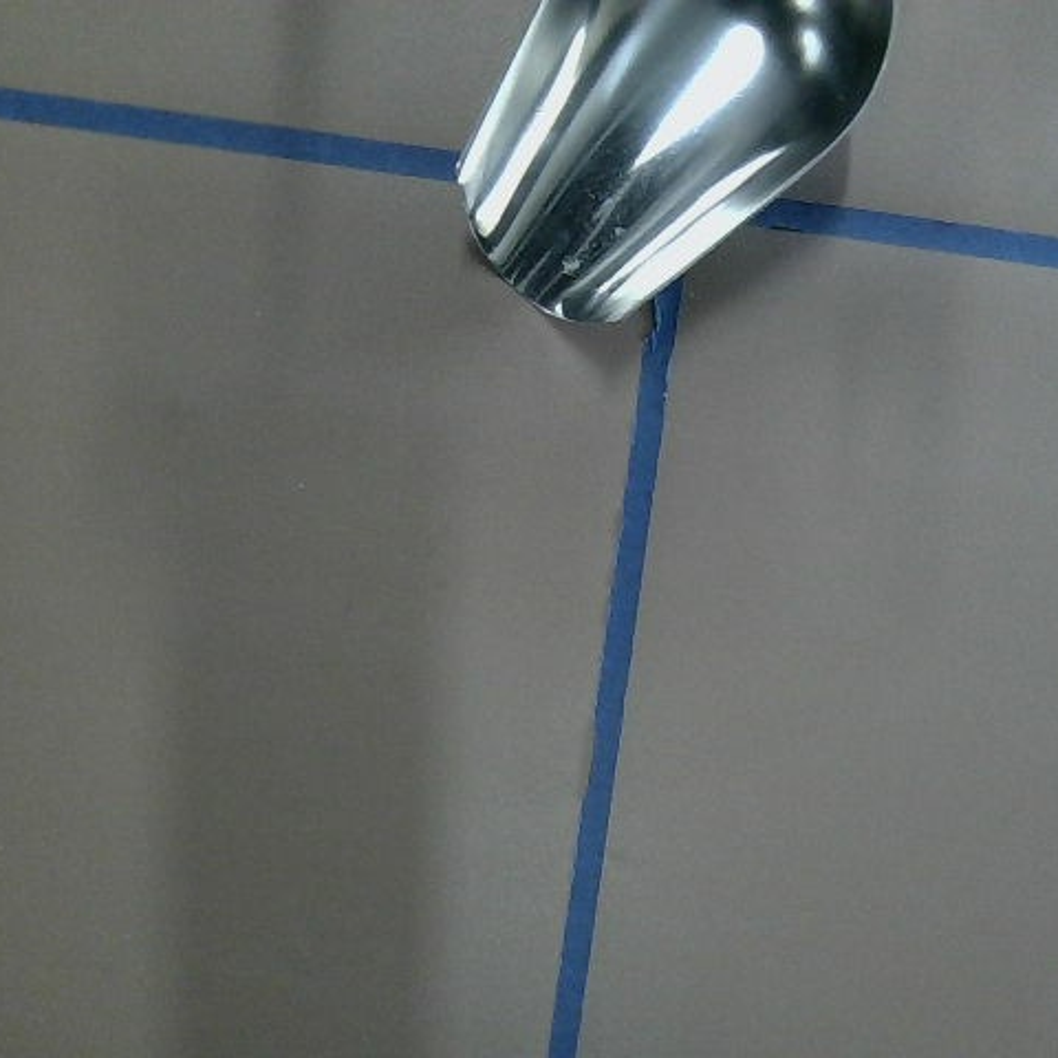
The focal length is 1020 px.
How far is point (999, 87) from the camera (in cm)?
33.5
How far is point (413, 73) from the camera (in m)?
0.33
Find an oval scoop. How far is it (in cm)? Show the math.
Position in the image: (646, 122)
Edge pixels: (461, 160), (816, 160)
Apparent size = 816 − 461 = 355 px
True size ≈ 11.0 cm
Depth = focal length × true size / apparent size = 1020 × 11.0 / 355 = 31.6 cm
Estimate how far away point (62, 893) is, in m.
0.35
